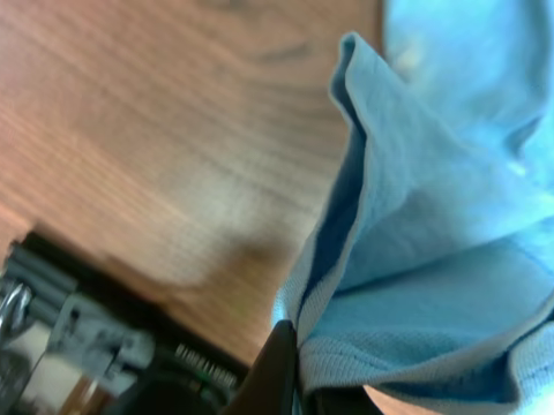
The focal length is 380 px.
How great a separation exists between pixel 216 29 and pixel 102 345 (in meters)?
0.221

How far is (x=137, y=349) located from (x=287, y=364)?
8.64 inches

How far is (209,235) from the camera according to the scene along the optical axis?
0.775ft

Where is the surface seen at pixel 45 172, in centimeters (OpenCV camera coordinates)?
(-14.6, -2.2, 24.8)

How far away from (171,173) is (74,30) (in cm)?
8.8

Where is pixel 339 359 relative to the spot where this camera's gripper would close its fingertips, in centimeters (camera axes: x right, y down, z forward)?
(0.6, -0.4, -2.3)

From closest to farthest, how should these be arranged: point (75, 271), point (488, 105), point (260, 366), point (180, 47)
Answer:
point (260, 366)
point (488, 105)
point (180, 47)
point (75, 271)

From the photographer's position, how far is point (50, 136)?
0.236 meters

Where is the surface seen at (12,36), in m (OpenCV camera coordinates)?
(-0.144, -0.094, 0.215)

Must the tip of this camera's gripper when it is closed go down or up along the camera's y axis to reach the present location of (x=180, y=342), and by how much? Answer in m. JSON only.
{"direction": "down", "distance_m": 0.054}

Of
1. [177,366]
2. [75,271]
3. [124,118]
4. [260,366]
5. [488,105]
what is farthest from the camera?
[75,271]

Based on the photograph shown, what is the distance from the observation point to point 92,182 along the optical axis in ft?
0.795

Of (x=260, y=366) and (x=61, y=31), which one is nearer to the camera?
(x=260, y=366)

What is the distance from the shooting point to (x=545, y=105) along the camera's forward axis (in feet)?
0.485

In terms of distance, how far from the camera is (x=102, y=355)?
273mm

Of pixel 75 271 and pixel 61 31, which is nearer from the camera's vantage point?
pixel 61 31

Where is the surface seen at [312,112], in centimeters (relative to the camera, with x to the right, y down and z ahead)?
(1.8, -4.8, 18.9)

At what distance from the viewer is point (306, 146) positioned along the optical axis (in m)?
0.197

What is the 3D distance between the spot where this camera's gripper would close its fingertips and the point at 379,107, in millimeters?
102

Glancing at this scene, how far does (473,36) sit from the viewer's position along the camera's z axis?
150 mm

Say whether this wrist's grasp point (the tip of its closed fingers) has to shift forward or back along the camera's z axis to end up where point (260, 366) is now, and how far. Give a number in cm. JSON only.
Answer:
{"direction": "back", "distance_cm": 2.5}

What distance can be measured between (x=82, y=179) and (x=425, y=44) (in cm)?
21.1

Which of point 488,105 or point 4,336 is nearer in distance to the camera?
point 488,105

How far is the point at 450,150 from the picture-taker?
6.11 inches

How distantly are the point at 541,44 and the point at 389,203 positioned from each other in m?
0.090

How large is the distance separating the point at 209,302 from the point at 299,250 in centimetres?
7.9

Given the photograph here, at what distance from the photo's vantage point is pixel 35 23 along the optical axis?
0.208 m
